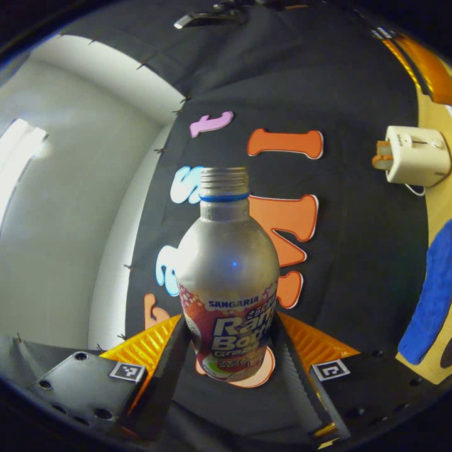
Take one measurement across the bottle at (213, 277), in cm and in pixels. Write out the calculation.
Physical span ~ 5.3 cm
Edge pixels: (176, 277), (279, 277)
Span in pixels = 279 - 176 = 103 px
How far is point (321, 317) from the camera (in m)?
0.44
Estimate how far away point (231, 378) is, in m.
0.12
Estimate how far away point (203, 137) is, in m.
0.88
